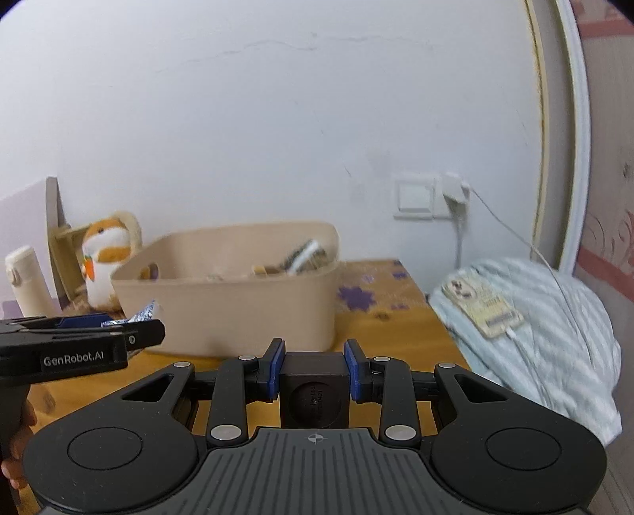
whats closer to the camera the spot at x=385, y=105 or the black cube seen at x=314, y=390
black cube seen at x=314, y=390

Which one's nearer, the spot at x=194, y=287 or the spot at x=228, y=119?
spot at x=194, y=287

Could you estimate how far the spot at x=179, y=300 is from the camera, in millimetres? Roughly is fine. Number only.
299

